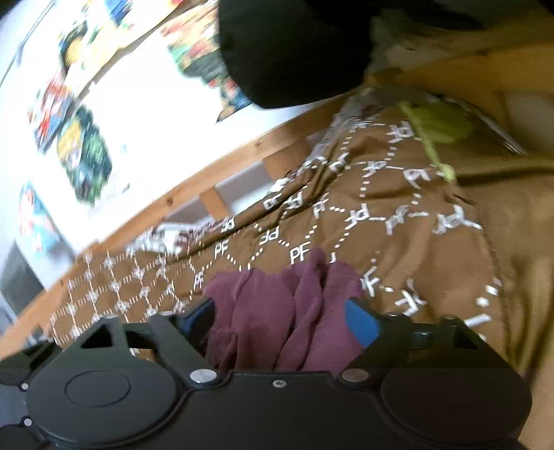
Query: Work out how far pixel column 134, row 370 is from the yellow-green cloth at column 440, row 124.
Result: 38.3 centimetres.
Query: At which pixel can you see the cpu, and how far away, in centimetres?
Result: No cpu in view.
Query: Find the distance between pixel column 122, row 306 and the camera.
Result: 51.3 centimetres.
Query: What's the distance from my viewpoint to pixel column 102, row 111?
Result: 61.0 centimetres.
